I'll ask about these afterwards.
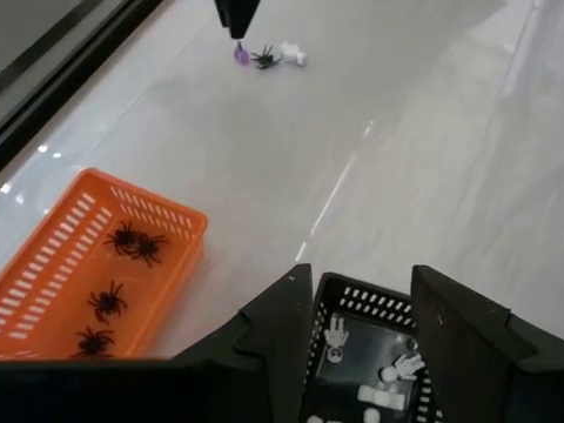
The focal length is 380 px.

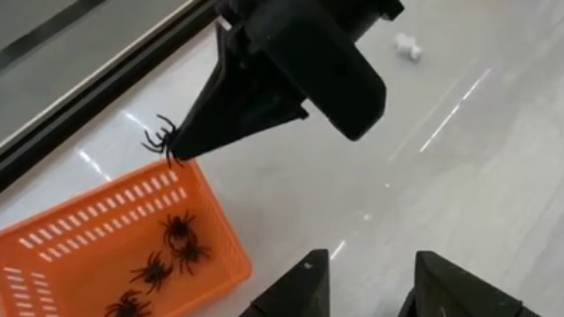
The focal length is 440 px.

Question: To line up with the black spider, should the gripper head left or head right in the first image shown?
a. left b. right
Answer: a.

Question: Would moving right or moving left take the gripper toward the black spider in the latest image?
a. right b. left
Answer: b.

